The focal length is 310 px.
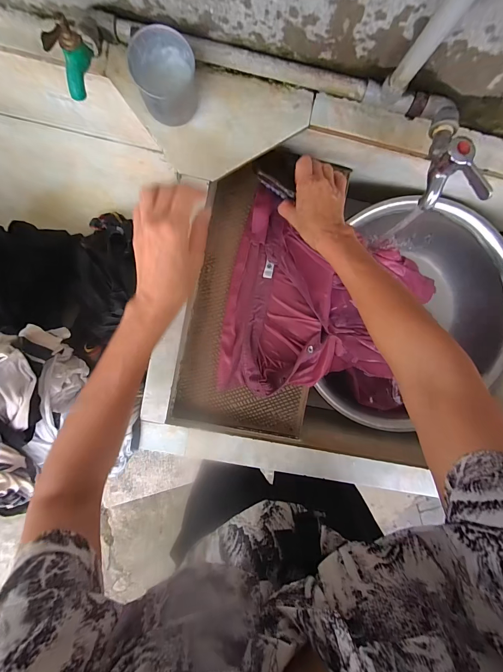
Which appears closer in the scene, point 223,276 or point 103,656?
point 103,656

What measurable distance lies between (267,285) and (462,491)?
0.356 meters

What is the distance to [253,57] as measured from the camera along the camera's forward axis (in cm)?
35.6

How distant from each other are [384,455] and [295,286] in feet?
1.001

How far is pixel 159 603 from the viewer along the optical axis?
0.785 ft

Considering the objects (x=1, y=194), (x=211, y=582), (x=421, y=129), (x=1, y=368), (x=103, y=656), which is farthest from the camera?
(x=1, y=194)

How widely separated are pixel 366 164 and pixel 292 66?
186mm

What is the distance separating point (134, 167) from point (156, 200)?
1.179 feet

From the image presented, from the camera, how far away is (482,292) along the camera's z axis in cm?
53.0

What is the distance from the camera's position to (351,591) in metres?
0.230

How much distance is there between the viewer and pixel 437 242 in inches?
21.02

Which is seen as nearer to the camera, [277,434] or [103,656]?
[103,656]

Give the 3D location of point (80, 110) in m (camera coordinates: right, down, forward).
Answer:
(-0.273, -0.360, 0.492)

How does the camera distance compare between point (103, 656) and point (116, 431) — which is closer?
point (103, 656)

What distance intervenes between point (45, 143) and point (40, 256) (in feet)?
0.701

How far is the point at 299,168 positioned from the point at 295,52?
119 millimetres

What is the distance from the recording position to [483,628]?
175 millimetres

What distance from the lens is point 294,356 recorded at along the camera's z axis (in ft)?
1.606

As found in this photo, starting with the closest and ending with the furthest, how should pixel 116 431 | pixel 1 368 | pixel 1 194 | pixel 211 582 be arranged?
pixel 211 582 → pixel 116 431 → pixel 1 368 → pixel 1 194

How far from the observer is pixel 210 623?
0.226 m

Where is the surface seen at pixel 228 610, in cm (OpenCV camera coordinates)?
(-1.7, 20.8, 23.4)

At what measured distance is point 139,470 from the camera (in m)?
1.233

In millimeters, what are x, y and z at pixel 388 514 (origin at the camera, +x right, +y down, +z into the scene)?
(329, 430, 742)
